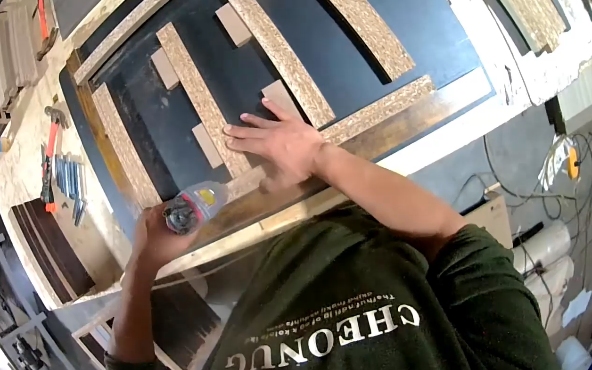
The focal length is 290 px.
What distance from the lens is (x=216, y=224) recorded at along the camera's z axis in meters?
0.499

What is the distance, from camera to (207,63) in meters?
0.450

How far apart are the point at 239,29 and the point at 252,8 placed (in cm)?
4.4

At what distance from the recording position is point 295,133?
16.34 inches

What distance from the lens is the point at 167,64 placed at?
453 mm

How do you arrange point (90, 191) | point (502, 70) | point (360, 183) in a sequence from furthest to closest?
1. point (90, 191)
2. point (502, 70)
3. point (360, 183)

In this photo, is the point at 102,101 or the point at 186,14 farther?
the point at 102,101

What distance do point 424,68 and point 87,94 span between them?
669 mm

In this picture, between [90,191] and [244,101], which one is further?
[90,191]

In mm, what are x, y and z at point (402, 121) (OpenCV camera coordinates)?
(168, -96, 425)

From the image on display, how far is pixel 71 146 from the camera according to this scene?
0.565 m

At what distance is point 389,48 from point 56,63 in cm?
80.3

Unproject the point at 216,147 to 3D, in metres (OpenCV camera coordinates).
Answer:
(-0.133, -0.063, 0.472)

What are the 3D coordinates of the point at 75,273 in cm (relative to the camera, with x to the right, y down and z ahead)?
(-59.1, 25.2, 59.6)

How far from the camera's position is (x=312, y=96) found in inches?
17.03

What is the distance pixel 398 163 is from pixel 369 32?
22.1 cm

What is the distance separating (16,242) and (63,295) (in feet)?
1.548

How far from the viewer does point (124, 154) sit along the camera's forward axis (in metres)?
0.501

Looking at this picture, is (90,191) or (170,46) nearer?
(170,46)

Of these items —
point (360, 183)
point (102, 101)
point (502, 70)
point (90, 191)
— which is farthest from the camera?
point (90, 191)

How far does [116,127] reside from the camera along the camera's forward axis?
1.610 feet

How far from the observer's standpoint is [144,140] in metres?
0.506

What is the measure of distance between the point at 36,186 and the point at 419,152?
1.007 m
